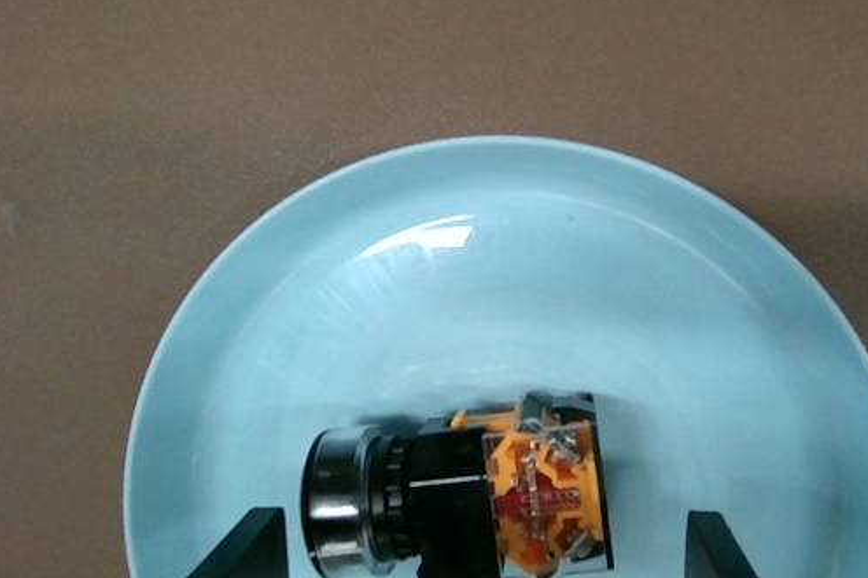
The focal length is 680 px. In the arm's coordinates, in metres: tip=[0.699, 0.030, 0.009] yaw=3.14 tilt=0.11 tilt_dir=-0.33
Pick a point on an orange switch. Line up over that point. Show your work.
Orange switch: at (473, 500)
Where the gripper would land: (486, 547)
Error right in the image ≈ 0.001 m
Error up in the image ≈ 0.018 m
Image right, in the arm's axes = (cos(yaw), sin(yaw)) = (cos(3.14), sin(3.14)) = (-1.000, 0.002)
Image up, in the arm's axes = (-sin(yaw), cos(yaw)) = (-0.002, -1.000)
Move = error right × image right + error up × image up = 0.001 × (-1.000, 0.002) + 0.018 × (-0.002, -1.000) = (-0.001, -0.018) m
New position = tip + move = (0.699, 0.030) + (-0.001, -0.018) = (0.698, 0.012) m
Length of the move = √((-0.001)² + (-0.018)²) = 0.018 m
Lined up before moving (within 0.02 m)? 0.018 < 0.02, so yes
